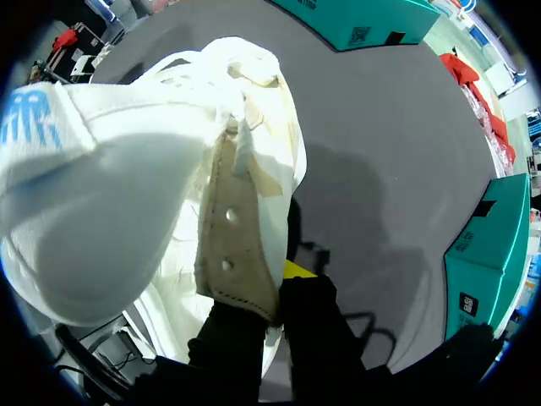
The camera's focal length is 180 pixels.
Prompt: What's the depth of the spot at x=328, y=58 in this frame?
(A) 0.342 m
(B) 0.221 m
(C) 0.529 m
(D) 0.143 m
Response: B

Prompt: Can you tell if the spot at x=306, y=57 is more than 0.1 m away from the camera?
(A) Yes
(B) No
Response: A

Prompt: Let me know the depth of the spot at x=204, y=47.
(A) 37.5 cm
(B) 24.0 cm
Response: B

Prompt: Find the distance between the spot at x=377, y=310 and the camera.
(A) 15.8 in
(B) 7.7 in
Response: B

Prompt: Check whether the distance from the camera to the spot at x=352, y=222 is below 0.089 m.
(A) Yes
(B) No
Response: B

